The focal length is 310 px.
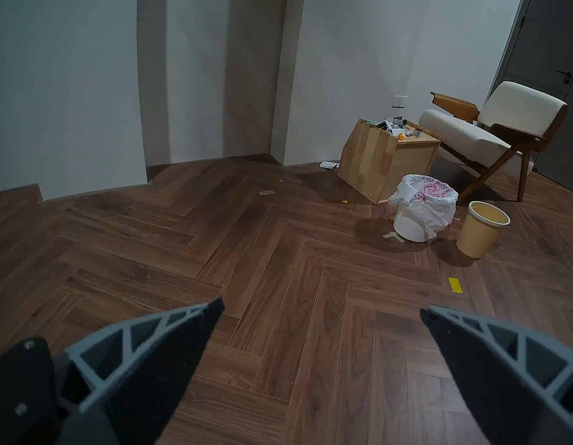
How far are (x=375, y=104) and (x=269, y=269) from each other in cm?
150.4

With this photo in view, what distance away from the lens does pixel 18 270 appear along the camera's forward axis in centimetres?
101.3

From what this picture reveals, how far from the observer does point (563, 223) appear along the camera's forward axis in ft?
6.182

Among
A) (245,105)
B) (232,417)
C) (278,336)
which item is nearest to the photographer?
(232,417)

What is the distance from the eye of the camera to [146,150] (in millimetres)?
1698

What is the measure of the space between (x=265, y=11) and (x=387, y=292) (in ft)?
5.107

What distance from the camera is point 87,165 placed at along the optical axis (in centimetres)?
140.5

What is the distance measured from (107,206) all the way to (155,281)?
55.1cm

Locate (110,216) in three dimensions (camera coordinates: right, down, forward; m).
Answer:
(-0.755, -0.026, 1.336)

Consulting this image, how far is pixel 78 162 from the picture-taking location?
137.3 centimetres

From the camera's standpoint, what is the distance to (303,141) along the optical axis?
1949 mm

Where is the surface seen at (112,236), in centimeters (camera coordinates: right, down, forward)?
(-68.5, 5.6, 122.7)

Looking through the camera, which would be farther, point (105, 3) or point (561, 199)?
point (561, 199)

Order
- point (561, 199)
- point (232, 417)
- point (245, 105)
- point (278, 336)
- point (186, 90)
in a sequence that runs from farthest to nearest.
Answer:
point (561, 199) > point (245, 105) > point (186, 90) > point (278, 336) > point (232, 417)

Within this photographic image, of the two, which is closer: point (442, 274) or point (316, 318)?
point (316, 318)

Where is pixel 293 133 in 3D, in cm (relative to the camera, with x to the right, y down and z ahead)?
(3.5, -53.9, 187.3)

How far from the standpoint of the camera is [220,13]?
1492mm

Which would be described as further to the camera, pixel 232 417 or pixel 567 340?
pixel 567 340

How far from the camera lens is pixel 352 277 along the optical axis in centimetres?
119.4

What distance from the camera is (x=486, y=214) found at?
1.403 metres

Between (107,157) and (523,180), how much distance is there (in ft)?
8.401

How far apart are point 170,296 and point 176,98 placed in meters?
1.088

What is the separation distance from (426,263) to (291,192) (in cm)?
78.3
